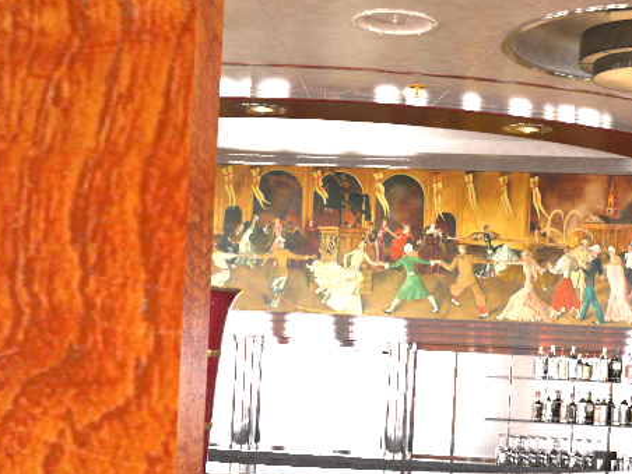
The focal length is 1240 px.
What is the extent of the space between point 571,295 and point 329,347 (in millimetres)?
2248

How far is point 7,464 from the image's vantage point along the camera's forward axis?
157 centimetres

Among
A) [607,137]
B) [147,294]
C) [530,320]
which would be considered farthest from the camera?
[530,320]

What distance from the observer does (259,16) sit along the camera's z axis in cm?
674

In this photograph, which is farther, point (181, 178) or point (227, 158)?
point (227, 158)

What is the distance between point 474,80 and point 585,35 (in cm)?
118

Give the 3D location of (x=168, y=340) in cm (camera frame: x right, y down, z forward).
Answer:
(-19, 13, 158)

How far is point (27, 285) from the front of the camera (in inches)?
62.7

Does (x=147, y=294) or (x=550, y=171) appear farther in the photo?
(x=550, y=171)

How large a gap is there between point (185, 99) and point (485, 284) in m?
9.47

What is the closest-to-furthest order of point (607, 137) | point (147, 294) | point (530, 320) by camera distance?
point (147, 294) < point (607, 137) < point (530, 320)

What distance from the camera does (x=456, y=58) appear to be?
7.33 m

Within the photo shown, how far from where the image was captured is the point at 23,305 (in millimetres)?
1591

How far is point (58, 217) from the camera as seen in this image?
62.9 inches

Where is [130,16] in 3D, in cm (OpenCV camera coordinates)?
(-23, -27, 162)

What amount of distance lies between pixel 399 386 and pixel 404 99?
132 inches

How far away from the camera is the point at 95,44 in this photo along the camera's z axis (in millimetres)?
1618

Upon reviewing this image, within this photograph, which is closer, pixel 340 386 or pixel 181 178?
pixel 181 178

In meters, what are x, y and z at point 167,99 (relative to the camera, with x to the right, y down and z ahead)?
(-0.19, -0.17, 1.61)

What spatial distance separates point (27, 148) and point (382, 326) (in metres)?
9.50

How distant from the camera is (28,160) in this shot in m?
1.61

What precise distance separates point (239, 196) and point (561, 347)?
321 cm

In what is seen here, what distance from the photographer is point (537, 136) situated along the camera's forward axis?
9216 millimetres
